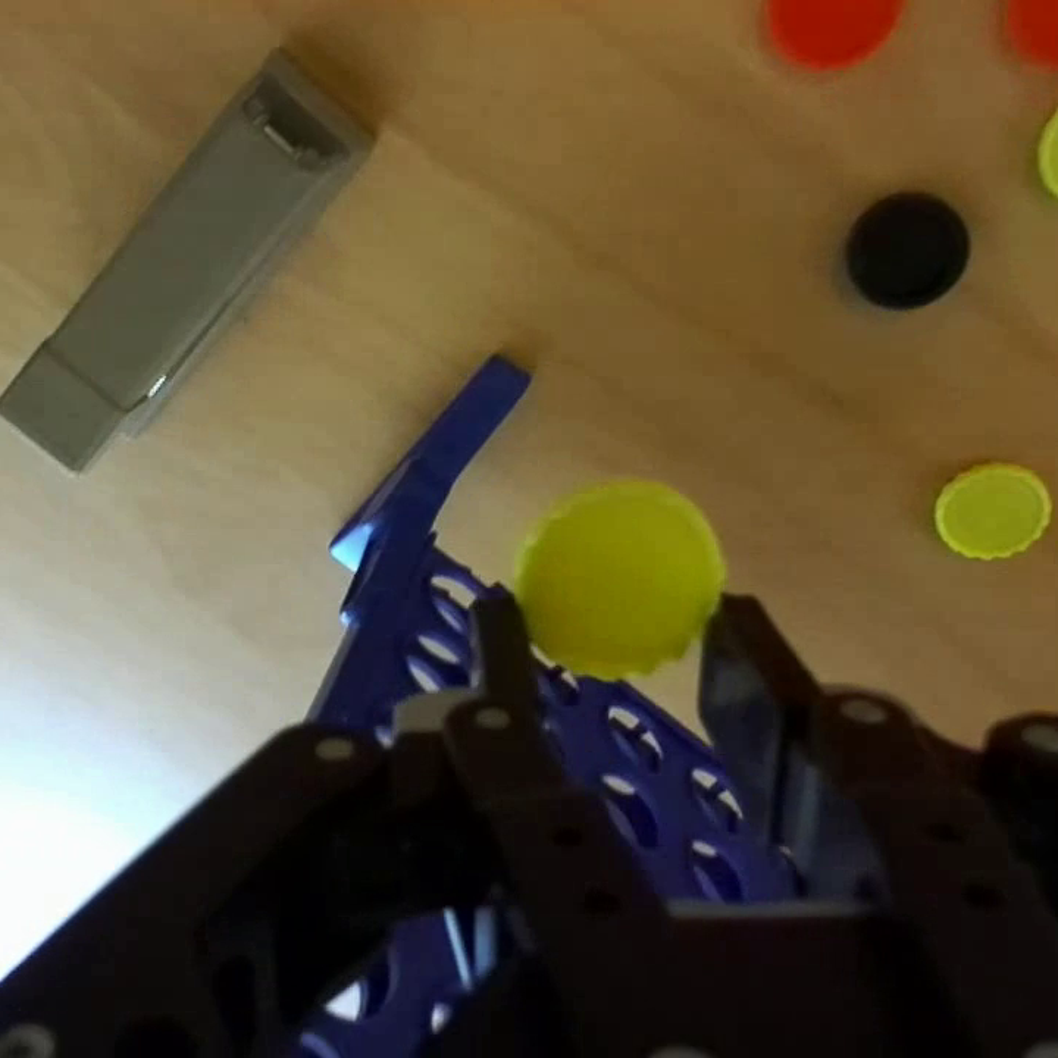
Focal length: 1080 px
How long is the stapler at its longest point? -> About 0.138 m
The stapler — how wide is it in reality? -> About 0.038 m
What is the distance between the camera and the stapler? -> About 0.318 m
